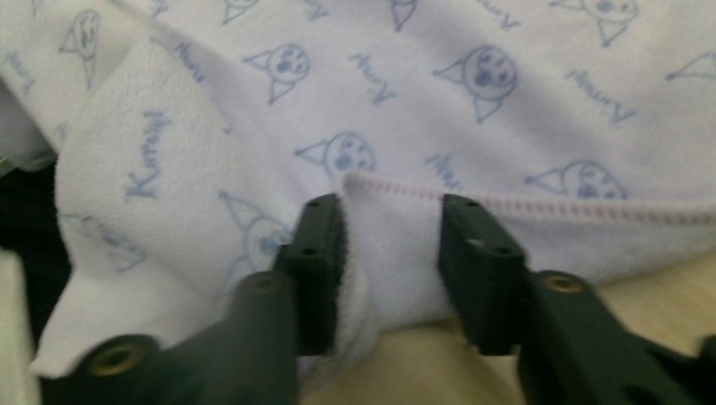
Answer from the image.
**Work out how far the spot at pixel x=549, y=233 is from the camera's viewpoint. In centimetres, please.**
It's 11.1 cm away.

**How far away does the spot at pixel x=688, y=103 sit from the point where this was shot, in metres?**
Depth: 0.121 m.

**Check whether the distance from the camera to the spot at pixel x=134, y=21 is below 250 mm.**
yes

